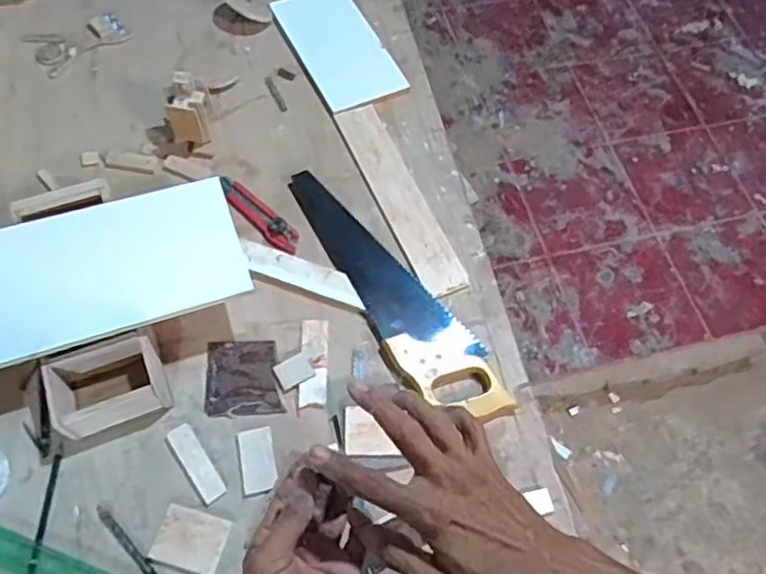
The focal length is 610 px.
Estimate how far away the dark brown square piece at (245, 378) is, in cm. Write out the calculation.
Edges: (204, 409), (286, 409)
Real size parallel to the image plane ≈ 9.7 cm
Size in pixels = 286 - 204 = 82 px
Depth = focal length * real size / size in pixels = 610 * 9.7 / 82 = 72.2 cm
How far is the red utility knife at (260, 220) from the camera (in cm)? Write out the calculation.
Edges: (220, 176), (296, 252)
Real size parallel to the image plane ≈ 14.2 cm
Size in pixels = sqrt((296 - 220)^2 + (252 - 176)^2) = 107 px
Depth = focal length * real size / size in pixels = 610 * 14.2 / 107 = 81.0 cm
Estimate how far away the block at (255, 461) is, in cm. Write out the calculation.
Edges: (253, 429), (262, 493)
Real size parallel to the image plane ≈ 7.3 cm
Size in pixels = sqrt((262 - 253)^2 + (493 - 429)^2) = 65 px
Depth = focal length * real size / size in pixels = 610 * 7.3 / 65 = 68.5 cm
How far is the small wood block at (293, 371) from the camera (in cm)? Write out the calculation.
Edges: (275, 377), (312, 357)
Real size parallel to the image plane ≈ 4.9 cm
Size in pixels = sqrt((312 - 275)^2 + (377 - 357)^2) = 42 px
Depth = focal length * real size / size in pixels = 610 * 4.9 / 42 = 71.2 cm
